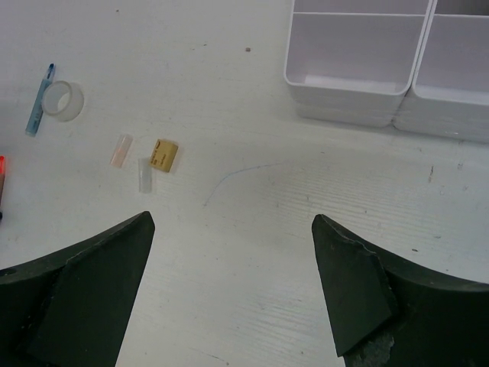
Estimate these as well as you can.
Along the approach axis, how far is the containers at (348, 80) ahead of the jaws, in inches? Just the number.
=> 7.4
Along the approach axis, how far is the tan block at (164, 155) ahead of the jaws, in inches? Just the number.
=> 6.1
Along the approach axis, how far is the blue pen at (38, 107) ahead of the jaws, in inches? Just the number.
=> 10.1
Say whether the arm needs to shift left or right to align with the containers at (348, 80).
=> right
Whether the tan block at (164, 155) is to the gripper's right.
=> No
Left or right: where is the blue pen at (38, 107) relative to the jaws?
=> left
